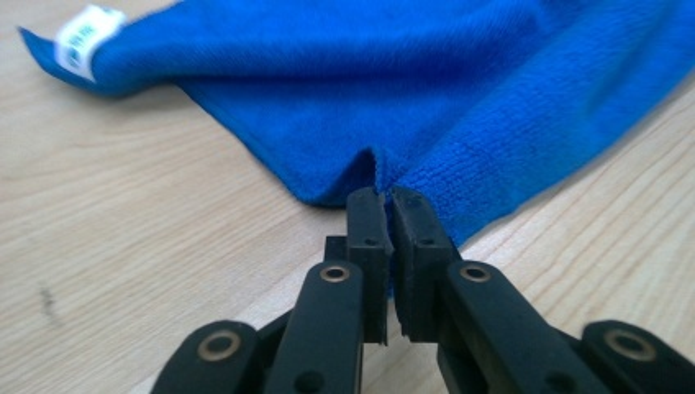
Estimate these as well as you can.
Q: Quick one: how much further out is pixel column 423, row 81 than pixel column 92, row 240 (inches)?
A: The additional distance from the camera to pixel column 423, row 81, beyond pixel column 92, row 240, is 1.4 inches.
Q: Could you check if the cloth located at column 458, row 91 is closer to the camera than 3 inches?
A: No.
Q: Camera-to-pixel column 197, row 169 range (inches)?
A: Pixel column 197, row 169 is at a depth of 5.8 inches.
Q: What's the depth to pixel column 33, row 197 (inches)?
A: The distance from the camera to pixel column 33, row 197 is 5.5 inches.
